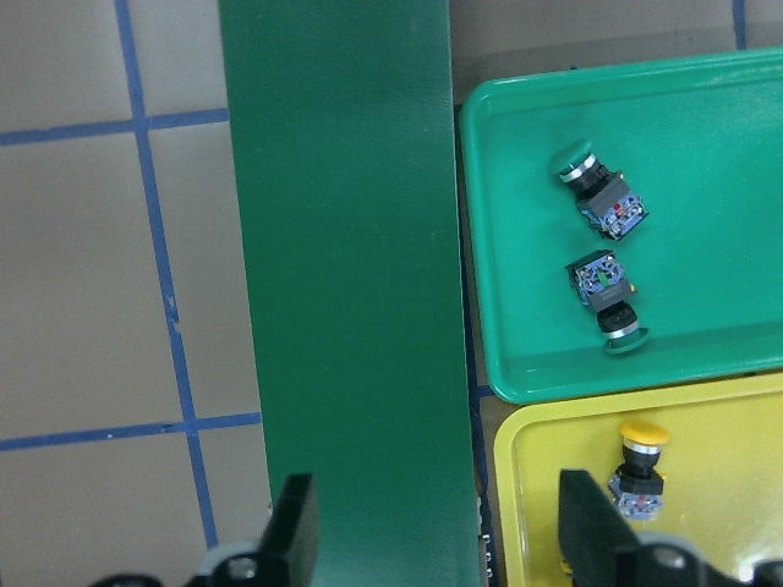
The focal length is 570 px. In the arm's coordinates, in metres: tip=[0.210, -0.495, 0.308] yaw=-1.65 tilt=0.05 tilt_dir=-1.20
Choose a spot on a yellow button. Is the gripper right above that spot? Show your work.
Yellow button: at (642, 433)
Going straight down, the gripper lands at: (396, 345)
Error right in the picture ≈ 0.201 m
Error up in the picture ≈ -0.087 m
Picture right, in the arm's axes = (cos(yaw), sin(yaw)) = (cos(-1.65), sin(-1.65)) = (-0.079, -0.997)
Picture up, in the arm's axes = (-sin(yaw), cos(yaw)) = (0.997, -0.079)
Move = error right * picture right + error up * picture up = 0.201 * (-0.079, -0.997) + (-0.087) * (0.997, -0.079) = (-0.103, -0.194) m
Goal = tip + move = (0.210, -0.495) + (-0.103, -0.194) = (0.107, -0.689) m
Distance to move = sqrt((-0.103)^2 + (-0.194)^2) = 0.220 m
Lined up (within 0.02 m)? 0.220 >= 0.02, so no
